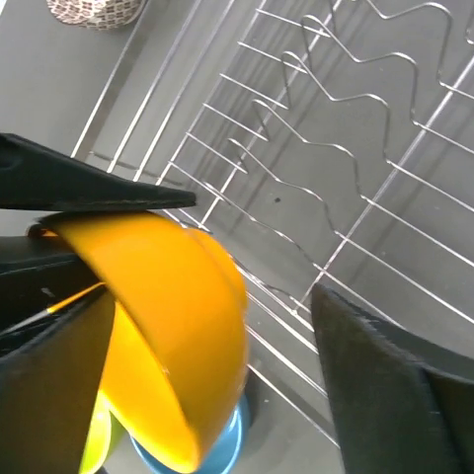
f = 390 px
Operator: how much do we shift the wrist sideways to center the fingers on the glossy round orange bowl seen at (176,364)
Measure in mm.
Robot: About 8 mm to the left.
Operator: Left or right of the claw is the dish rack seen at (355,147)?
Robot: Confirmed: right.
Operator: Along the gripper's pointing direction, would the dish rack lie beyond a 80 mm advance? Reply YES or NO.
Robot: YES
Operator: So how far away from us is the glossy round orange bowl seen at (176,364) in this picture (mm)?
Robot: I'd estimate 104 mm.
